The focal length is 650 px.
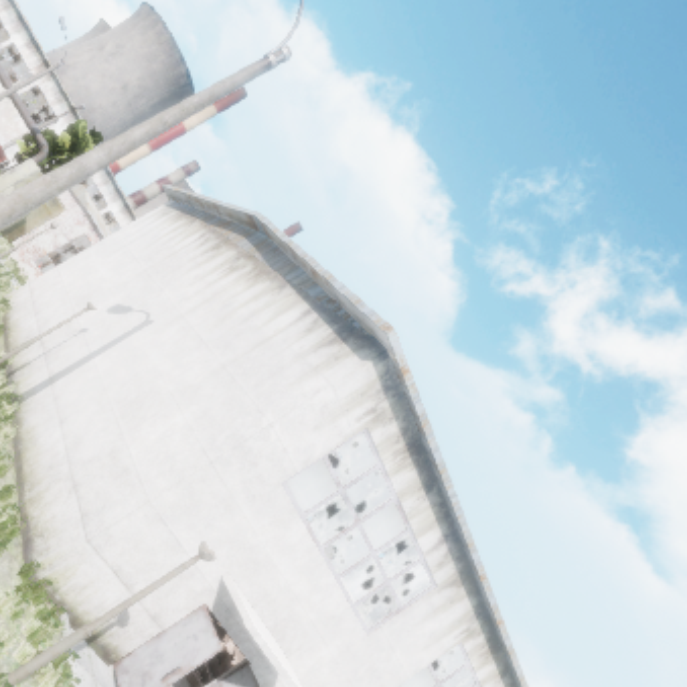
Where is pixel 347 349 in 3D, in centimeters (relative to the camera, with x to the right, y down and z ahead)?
(-1, 12, 1338)

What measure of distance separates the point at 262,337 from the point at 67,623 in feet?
23.4

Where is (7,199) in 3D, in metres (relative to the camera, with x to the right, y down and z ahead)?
(-5.64, -2.42, 10.06)

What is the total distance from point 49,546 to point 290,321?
23.1ft

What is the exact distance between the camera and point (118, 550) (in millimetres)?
11668

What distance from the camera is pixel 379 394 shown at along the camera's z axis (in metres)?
13.3

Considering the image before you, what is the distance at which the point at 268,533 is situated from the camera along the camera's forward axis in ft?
43.6

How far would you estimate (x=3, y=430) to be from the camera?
14232 mm

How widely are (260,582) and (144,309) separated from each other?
867 centimetres

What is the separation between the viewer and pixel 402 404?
13701 mm

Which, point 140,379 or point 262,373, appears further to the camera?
point 140,379

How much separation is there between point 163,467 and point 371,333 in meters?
4.95

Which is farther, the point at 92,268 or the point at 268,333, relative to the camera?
the point at 92,268

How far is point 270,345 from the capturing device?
14462mm

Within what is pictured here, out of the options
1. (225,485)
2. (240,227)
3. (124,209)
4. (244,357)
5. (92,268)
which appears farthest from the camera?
(124,209)

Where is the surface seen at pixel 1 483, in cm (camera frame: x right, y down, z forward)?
(-712, 291, 1247)

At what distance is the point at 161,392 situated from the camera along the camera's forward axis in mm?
14435

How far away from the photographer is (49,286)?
902 inches

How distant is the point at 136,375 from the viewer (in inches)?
606

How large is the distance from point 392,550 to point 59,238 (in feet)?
76.7

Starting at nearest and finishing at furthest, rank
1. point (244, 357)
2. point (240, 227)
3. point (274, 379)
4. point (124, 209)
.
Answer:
point (274, 379)
point (244, 357)
point (240, 227)
point (124, 209)

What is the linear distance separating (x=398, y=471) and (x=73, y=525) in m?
6.82

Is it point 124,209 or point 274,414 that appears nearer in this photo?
point 274,414
